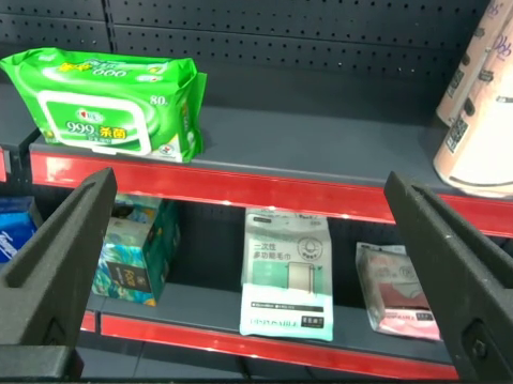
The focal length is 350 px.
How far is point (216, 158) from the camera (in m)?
0.391
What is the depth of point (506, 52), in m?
0.305
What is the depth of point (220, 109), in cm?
47.9
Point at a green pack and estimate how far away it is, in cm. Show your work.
Pixel: (114, 104)
Opposite edges: (23, 97), (198, 111)
Span in pixels = sqrt((198 - 23)^2 + (111 - 97)^2) = 176 px
Actual span: about 17.1 cm
Distance = focal length * actual span / span in pixels = 350 * 17.1 / 176 = 34.0 cm
